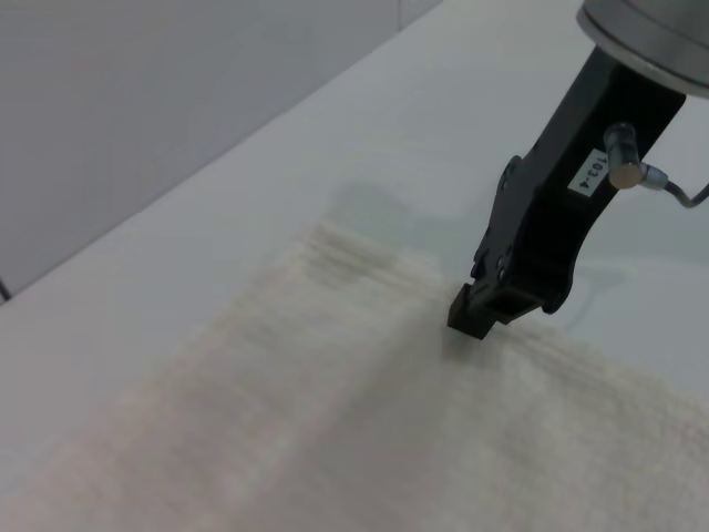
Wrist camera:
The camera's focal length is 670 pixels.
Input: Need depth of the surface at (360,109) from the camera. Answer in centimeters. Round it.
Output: 52 centimeters
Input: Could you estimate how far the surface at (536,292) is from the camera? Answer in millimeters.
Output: 222 millimeters
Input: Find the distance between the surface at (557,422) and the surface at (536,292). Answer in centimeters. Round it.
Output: 10 centimeters
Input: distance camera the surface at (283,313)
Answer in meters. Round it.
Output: 0.37 meters
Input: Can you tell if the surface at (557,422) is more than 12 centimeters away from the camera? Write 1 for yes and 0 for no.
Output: 1
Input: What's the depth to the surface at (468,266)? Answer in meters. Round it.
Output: 0.38 meters
